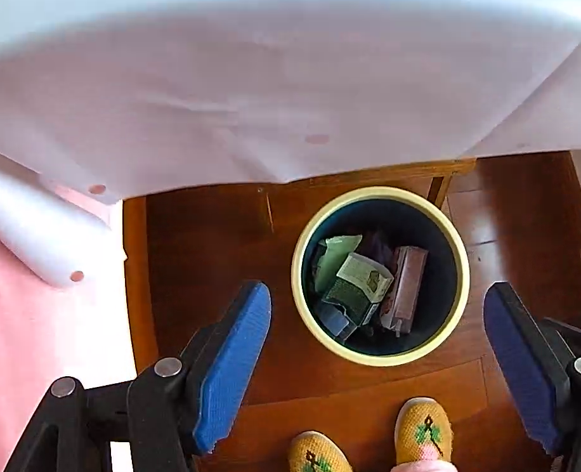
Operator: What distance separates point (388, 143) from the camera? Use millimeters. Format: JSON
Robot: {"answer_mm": 210}
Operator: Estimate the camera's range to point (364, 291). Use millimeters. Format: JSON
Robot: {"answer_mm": 583}
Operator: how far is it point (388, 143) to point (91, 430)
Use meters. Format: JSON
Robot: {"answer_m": 0.196}
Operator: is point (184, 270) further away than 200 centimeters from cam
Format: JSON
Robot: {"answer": false}
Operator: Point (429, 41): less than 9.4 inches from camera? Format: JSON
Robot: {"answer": true}
